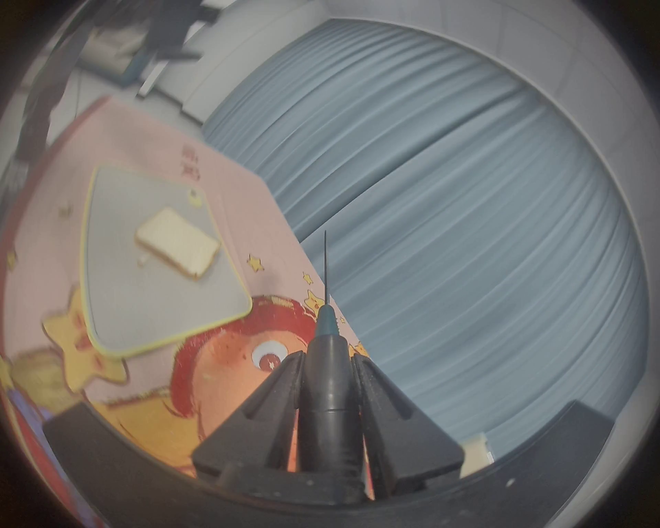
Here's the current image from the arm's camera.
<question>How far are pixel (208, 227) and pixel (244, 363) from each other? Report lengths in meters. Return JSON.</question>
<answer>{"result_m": 0.211}</answer>
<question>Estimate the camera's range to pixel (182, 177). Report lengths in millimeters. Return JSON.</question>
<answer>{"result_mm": 250}</answer>
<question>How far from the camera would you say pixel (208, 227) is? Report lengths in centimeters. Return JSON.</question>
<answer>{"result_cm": 25.0}</answer>
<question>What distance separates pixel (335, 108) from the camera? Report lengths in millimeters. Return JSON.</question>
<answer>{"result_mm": 1103}</answer>
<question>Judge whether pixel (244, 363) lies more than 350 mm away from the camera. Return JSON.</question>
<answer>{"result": false}</answer>
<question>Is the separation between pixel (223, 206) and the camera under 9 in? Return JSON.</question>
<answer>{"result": false}</answer>
